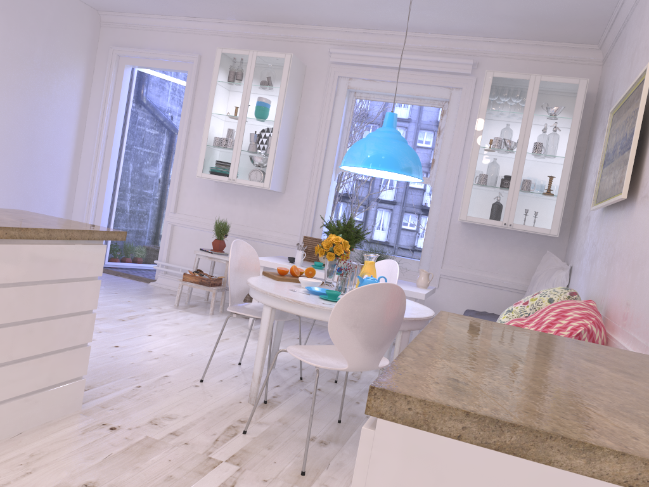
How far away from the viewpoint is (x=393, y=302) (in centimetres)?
248

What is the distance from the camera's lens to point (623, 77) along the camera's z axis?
3637 mm

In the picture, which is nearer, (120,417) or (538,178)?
(120,417)

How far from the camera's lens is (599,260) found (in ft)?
10.7

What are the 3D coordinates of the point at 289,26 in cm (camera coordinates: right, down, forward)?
(-35, -220, 571)

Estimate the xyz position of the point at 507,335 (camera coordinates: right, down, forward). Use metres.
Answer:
(0.50, 0.25, 1.55)

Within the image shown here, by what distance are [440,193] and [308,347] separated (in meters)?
3.03

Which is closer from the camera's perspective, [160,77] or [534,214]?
[534,214]

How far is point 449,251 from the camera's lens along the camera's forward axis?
529cm

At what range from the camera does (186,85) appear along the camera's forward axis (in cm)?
620

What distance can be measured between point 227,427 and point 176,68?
467cm

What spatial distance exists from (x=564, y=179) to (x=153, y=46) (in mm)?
4540

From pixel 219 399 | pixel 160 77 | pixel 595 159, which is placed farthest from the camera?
pixel 160 77

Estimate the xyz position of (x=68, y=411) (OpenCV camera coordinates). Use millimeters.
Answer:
(-1156, 758, 2541)

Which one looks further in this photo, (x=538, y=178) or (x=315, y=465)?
(x=538, y=178)

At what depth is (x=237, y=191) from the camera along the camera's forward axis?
5.95m

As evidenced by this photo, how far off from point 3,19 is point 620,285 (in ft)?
18.6

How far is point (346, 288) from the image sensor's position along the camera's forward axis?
3389mm

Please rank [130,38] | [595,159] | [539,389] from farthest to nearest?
[130,38], [595,159], [539,389]

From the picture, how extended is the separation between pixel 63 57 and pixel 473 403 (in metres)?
6.43

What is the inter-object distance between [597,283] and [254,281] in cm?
196

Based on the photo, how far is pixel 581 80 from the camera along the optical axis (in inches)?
181

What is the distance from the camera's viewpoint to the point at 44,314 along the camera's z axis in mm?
2297
